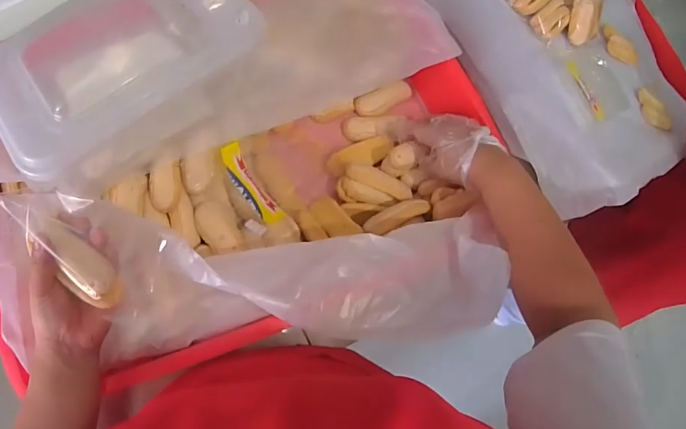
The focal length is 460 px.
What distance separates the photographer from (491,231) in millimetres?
486

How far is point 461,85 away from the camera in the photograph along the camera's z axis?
1.855ft

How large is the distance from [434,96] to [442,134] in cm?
10.9

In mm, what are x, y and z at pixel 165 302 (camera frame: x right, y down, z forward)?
(-164, 80, 392)

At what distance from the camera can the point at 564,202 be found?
64.0cm

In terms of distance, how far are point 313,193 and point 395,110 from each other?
0.187 m

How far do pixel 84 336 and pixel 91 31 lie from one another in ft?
0.987

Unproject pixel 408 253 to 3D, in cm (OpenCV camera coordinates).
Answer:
(6.4, 3.7, 44.0)

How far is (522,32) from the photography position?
0.654m

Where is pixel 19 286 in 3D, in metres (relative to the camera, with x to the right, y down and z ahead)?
(-0.296, 0.060, 0.337)

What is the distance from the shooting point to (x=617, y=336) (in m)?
0.319

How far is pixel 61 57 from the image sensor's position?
1.264ft

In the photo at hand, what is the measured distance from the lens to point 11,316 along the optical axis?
32.1 centimetres

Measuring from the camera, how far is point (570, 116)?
0.607 m

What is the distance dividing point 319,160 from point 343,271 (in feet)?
0.662

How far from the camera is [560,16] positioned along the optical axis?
0.665m
